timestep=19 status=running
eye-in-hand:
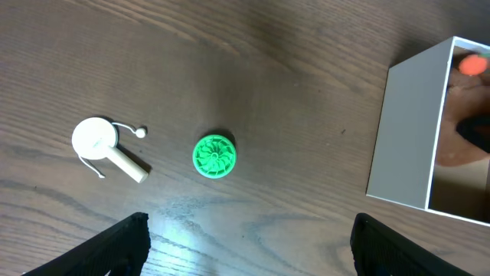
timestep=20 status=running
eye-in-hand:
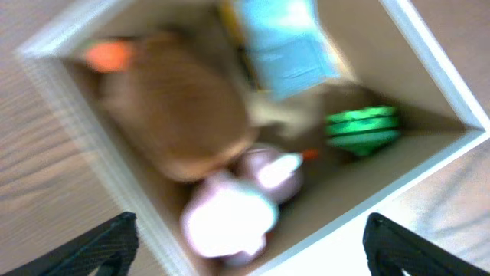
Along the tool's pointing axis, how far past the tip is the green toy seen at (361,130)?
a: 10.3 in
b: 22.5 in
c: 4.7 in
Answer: c
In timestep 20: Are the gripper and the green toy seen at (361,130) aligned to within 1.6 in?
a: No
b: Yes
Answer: a
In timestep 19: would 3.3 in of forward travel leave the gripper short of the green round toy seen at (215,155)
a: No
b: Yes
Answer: b
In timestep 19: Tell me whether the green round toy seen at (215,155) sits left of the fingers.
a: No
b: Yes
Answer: b
